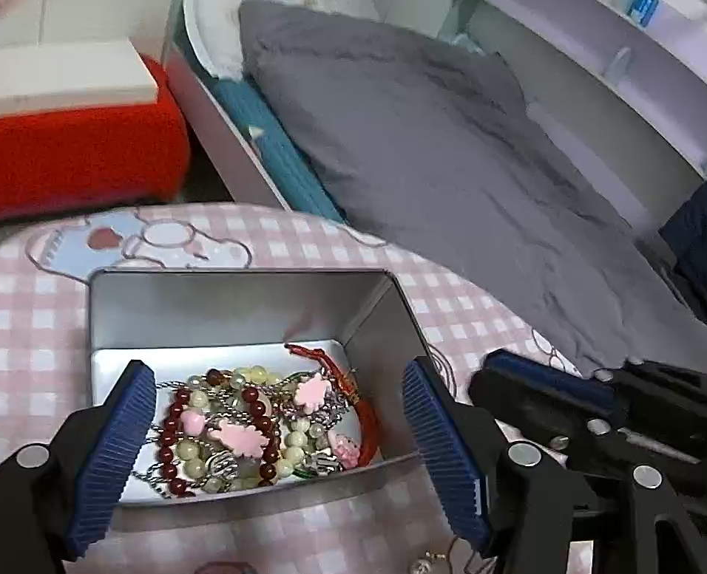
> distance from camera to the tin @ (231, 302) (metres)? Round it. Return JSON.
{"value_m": 0.20}
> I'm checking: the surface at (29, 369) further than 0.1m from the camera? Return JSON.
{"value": true}
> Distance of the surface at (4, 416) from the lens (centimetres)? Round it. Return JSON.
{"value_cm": 16}
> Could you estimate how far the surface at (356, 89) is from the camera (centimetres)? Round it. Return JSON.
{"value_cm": 99}
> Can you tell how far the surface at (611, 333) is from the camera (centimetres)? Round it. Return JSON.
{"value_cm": 80}
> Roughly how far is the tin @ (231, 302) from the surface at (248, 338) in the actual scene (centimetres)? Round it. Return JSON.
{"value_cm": 4}
